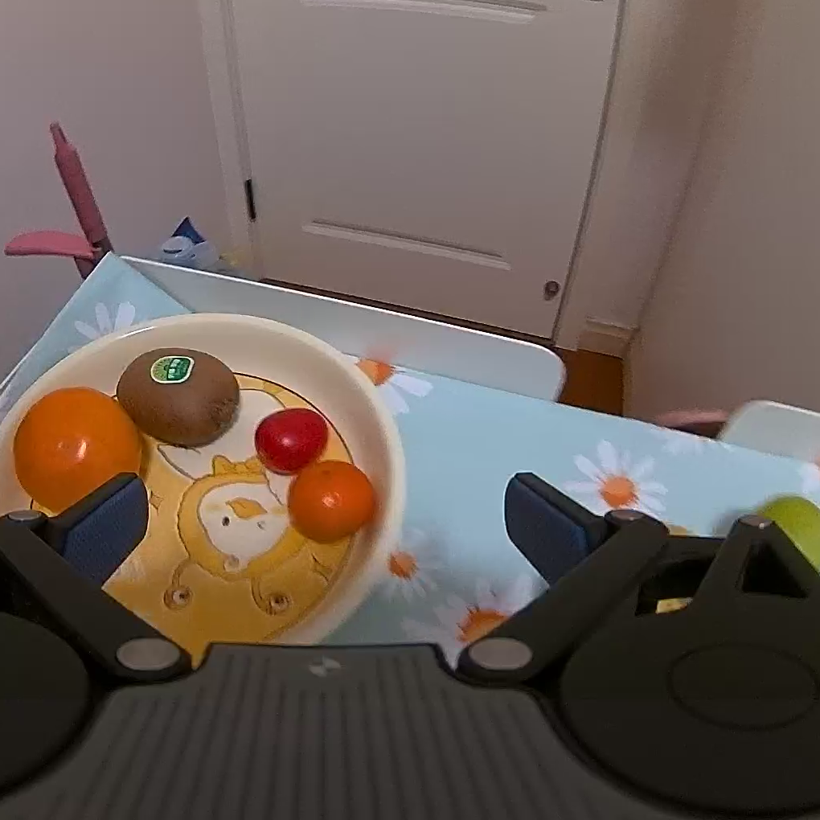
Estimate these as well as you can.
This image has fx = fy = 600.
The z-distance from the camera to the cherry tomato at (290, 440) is 26.9cm.
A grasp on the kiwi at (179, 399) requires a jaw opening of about 6.3cm.
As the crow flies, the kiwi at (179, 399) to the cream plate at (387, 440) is 9.8cm.
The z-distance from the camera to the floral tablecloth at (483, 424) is 30.2cm.
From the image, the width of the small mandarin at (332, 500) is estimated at 3.7cm.
